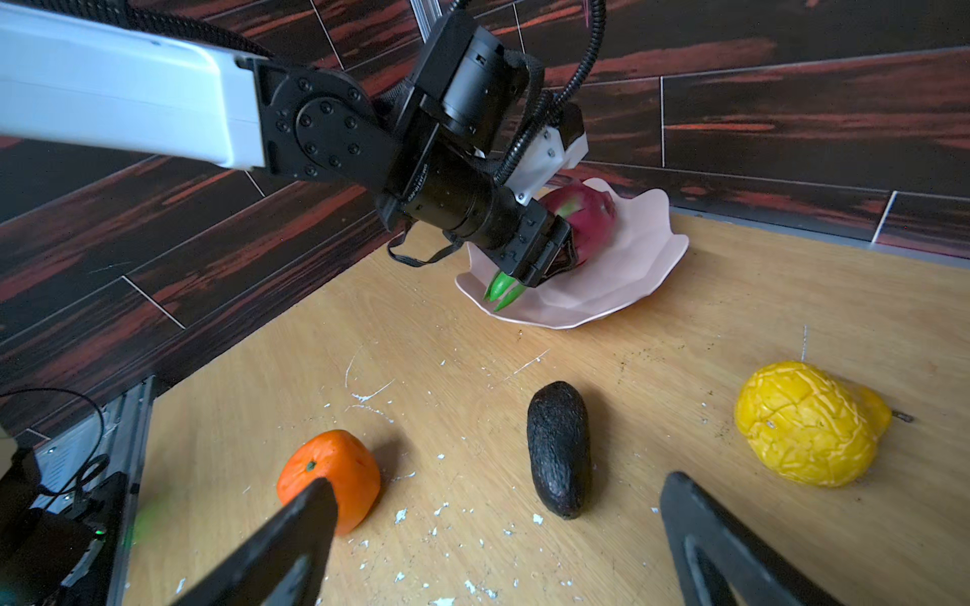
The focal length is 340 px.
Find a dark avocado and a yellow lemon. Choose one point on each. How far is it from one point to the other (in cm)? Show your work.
Dark avocado: pixel (557, 427), depth ≈ 24.8 cm
Yellow lemon: pixel (813, 421), depth ≈ 19.7 cm
Difference in the image plane ≈ 14.0 cm
Depth difference = 24.8 - 19.7 = 5.1 cm
Distance = √(difference in the image plane² + depth difference²) = √(14.0² + 5.1²) = 14.9 cm
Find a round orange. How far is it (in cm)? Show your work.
Location: (335, 457)
Edges: (293, 455), (374, 500)
Apparent span = √((374 - 293)² + (500 - 455)²) = 93 px
Real span ≈ 7.6 cm
Distance = focal length · real span / apparent span = 340 · 7.6 / 93 = 27.8 cm
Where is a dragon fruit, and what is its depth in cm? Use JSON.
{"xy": [587, 207], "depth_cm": 36.5}
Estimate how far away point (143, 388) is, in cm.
56.4
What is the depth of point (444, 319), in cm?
45.2
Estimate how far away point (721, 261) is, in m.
0.377
